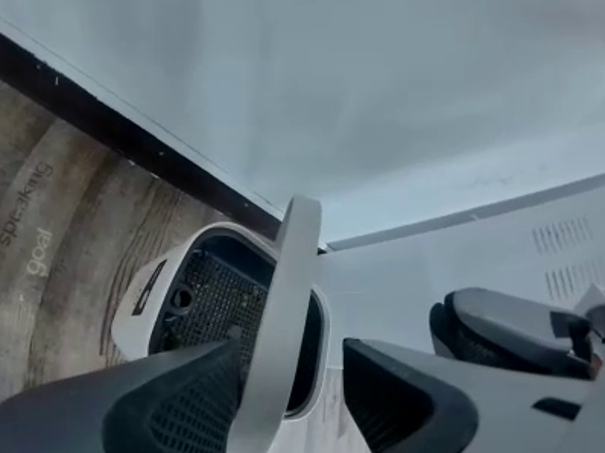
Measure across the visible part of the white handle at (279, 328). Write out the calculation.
Actual size ≈ 1.8 cm
Endpoints: (260, 324), (303, 334)
Size in pixels = sqrt((303 - 260)^2 + (334 - 324)^2) = 44 px
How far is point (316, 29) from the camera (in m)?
0.162
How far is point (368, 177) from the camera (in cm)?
33.4
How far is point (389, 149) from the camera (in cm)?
28.3
